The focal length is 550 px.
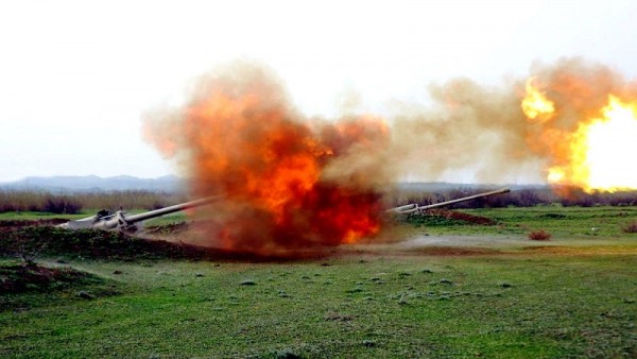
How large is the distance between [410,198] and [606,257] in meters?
44.7

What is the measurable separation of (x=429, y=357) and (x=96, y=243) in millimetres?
19229

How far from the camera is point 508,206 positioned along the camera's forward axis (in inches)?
2822

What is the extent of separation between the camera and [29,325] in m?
12.0

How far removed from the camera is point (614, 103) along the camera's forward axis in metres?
23.5

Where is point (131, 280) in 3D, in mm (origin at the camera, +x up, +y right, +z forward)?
(-3372, -6233, 18359)

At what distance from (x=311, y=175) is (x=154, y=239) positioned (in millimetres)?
8209

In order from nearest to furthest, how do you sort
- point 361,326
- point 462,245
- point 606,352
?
1. point 606,352
2. point 361,326
3. point 462,245

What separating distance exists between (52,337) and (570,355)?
956 centimetres

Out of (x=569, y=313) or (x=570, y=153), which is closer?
(x=569, y=313)

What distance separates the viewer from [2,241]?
75.4 feet

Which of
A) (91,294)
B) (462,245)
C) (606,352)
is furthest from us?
(462,245)

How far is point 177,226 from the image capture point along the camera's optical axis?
116 ft

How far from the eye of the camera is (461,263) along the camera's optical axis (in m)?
21.7

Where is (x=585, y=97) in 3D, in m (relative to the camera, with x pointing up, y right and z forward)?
(3.60, 11.69, 24.17)

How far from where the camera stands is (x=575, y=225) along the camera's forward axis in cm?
4206

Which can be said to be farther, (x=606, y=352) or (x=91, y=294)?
(x=91, y=294)

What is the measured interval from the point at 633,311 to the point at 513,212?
45.4 meters

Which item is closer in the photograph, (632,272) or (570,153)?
(632,272)

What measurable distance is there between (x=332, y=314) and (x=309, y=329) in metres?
1.41

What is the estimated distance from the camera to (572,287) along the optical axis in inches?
584

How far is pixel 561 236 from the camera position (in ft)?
114

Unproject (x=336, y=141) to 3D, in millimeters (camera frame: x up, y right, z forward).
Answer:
(1917, 891, 28078)
